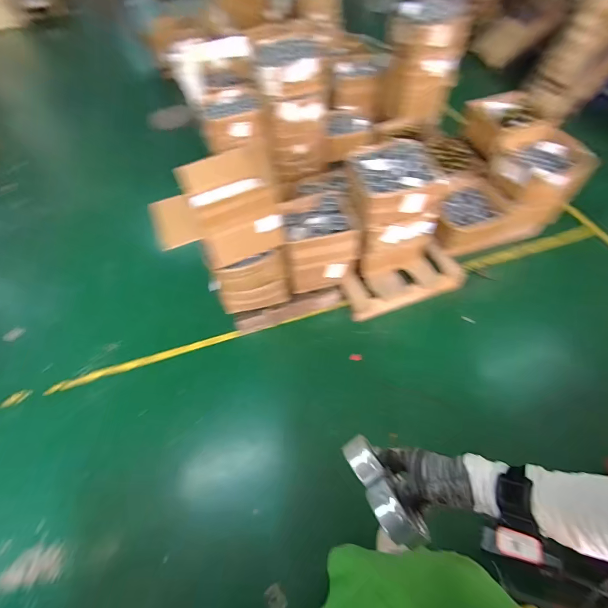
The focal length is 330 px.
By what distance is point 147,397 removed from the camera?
1.637 metres

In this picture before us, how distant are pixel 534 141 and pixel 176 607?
99.11 inches

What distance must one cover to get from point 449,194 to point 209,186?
4.210 ft

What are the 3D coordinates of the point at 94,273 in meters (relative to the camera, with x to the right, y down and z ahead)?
(-1.376, -0.199, 2.202)

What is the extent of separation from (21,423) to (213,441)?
3.080ft

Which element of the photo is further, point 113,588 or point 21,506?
point 21,506

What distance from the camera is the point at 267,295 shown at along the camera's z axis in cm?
163.2

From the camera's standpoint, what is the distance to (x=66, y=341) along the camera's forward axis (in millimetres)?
1864

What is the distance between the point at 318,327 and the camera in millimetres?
1704

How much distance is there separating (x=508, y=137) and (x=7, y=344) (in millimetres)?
2800

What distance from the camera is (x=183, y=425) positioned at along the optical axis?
5.197 ft

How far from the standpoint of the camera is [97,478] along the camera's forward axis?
1.429 metres

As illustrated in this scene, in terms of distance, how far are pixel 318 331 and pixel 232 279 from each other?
1.657ft

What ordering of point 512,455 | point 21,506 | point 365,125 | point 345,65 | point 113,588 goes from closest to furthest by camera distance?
point 113,588, point 21,506, point 512,455, point 365,125, point 345,65

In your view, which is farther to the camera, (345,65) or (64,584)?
(345,65)

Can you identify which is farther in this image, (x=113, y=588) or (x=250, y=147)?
(x=250, y=147)

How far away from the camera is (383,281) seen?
177.6cm

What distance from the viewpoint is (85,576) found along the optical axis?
121.7cm

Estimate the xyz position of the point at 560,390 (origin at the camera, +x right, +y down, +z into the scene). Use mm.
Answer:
(1279, 429, 1666)

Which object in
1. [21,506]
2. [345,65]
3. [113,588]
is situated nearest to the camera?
[113,588]

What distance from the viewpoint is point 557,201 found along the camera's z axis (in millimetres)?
1598

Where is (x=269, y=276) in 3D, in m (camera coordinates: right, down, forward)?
(-0.162, -0.127, 1.562)

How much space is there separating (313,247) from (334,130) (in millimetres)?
1109
